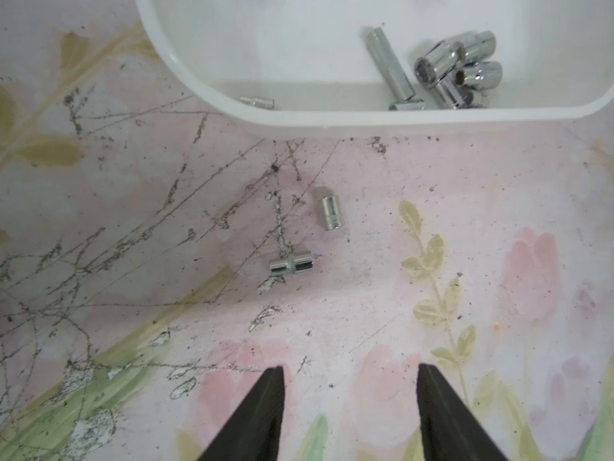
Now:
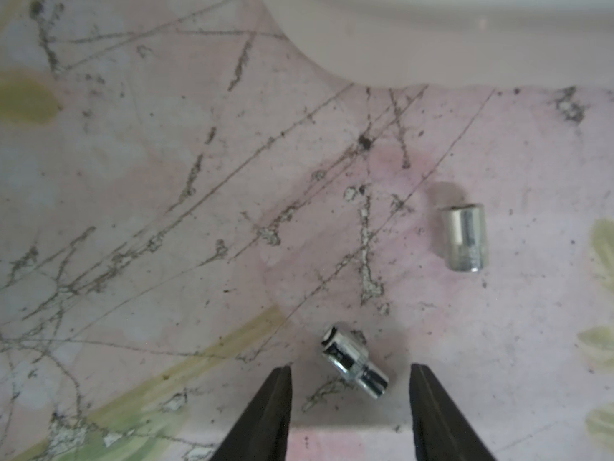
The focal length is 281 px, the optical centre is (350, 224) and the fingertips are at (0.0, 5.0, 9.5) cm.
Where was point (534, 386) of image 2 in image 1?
[383, 295]
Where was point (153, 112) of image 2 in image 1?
[146, 156]
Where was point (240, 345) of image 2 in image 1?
[205, 293]
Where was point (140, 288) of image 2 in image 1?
[136, 264]
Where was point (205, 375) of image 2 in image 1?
[182, 316]
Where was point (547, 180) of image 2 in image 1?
[372, 182]
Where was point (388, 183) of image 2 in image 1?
[289, 189]
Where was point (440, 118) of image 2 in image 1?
[314, 154]
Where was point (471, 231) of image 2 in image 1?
[332, 207]
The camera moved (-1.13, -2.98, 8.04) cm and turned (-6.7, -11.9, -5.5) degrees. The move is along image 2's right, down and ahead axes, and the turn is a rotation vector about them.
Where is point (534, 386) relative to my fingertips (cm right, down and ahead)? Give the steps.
In image 1: (383, 295)
Lens distortion: small
With the camera's turn undone = (383, 295) rotated by (6.7, 11.9, 5.5) degrees = (437, 269)
Parallax in y = 269 − 386 = -117 px
Pixels from centre = 269 − 224 = 45 px
Depth = (focal length × move down − pixels from centre × move ahead) ÷ parallax = (281 × (-2.98) − 45 × 8.04) ÷ (-117) = (-837.38 − 361.8) ÷ (-117) = -1199.18 ÷ (-117) = 10.2 cm
Right of the camera ≈ 6.6 cm
Down from the camera ≈ 5.5 cm
From the fingertips = (right, down, depth) − fingertips = (6.6, 5.5, 10.2) − (0.0, 5.0, 9.5) = (6.6, 0.5, 0.7) cm
Is that point where the fingertips would close? no
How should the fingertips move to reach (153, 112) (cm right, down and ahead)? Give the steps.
In image 1: (146, 156)
Lens distortion: small
With the camera's turn undone = (146, 156) rotated by (6.7, 11.9, 5.5) degrees = (227, 115)
Parallax in x = 227 − 153 = 74 px
Pixels from centre = 227 − 350 = -123 px
Depth = (focal length × move right − pixels from centre × move ahead) ÷ parallax = (281 × (-1.13) − (-123) × 8.04) ÷ 74 = (-317.53 − (-988.92)) ÷ 74 = 671.39 ÷ 74 = 9.1 cm
Right of the camera ≈ -6.4 cm
Down from the camera ≈ -3.4 cm
From the fingertips = (right, down, depth) − fingertips = (-6.4, -3.4, 9.1) − (0.0, 5.0, 9.5) = (-6.4, -8.4, -0.4) cm
Is that point where the fingertips would close? no
